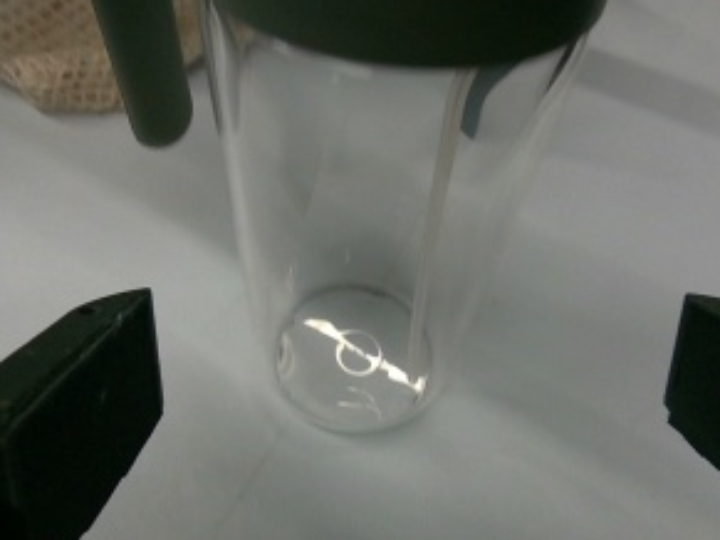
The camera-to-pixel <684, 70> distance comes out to 29 centimetres.
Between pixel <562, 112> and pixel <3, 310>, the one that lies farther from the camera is pixel <562, 112>.
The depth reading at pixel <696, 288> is 20 centimetres.
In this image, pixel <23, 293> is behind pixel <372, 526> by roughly 4 centimetres.
